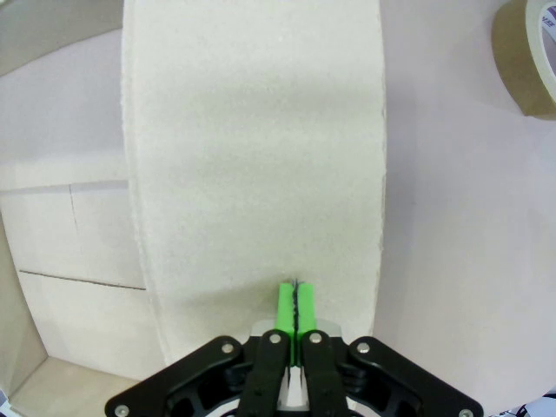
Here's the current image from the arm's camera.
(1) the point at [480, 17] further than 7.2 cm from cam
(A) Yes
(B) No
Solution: (A)
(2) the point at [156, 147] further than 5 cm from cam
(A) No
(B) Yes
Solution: (B)
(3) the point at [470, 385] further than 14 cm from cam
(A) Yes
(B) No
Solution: (A)
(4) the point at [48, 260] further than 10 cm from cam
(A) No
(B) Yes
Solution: (B)
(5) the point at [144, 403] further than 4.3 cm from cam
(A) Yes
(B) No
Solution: (A)
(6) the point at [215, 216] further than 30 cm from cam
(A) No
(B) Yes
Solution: (A)
